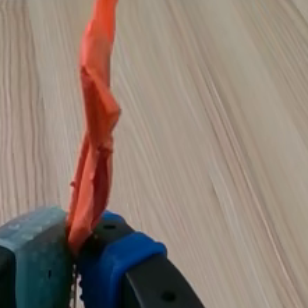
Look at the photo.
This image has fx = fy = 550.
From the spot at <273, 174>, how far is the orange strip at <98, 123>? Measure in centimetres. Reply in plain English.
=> The distance is about 43.7 cm.
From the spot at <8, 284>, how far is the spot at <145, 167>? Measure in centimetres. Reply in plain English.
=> The distance is about 41.8 cm.
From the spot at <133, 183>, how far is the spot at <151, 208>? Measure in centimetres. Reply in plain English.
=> The distance is about 3.2 cm.
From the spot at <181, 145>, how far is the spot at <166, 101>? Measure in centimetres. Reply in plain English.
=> The distance is about 6.1 cm.
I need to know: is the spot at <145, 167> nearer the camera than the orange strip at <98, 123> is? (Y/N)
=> N
